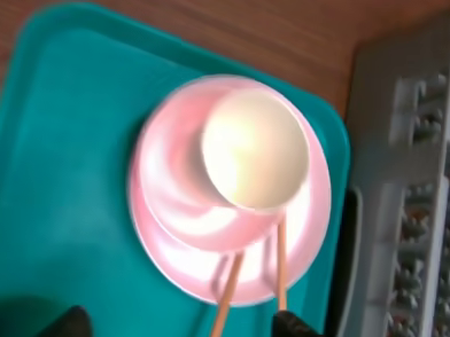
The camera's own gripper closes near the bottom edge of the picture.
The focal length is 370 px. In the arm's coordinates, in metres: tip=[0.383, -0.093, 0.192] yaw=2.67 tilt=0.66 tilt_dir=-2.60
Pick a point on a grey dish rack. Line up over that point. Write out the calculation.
Grey dish rack: at (445, 324)
Spot straight below the gripper: (80, 259)
Gap right in the image ≈ 0.370 m
Gap up in the image ≈ -0.073 m
Image right, in the arm's axes = (cos(yaw), sin(yaw)) = (cos(2.67), sin(2.67)) = (-0.891, 0.454)
Image up, in the arm's axes = (-sin(yaw), cos(yaw)) = (-0.454, -0.891)
Move = gap right * image right + gap up * image up = 0.370 * (-0.891, 0.454) + (-0.073) * (-0.454, -0.891) = (-0.297, 0.233) m
New position = tip + move = (0.383, -0.093) + (-0.297, 0.233) = (0.086, 0.140) m
Distance to move = sqrt((-0.297)^2 + 0.233^2) = 0.377 m
Lined up already (within 0.02 m)? 0.377 >= 0.02, so no
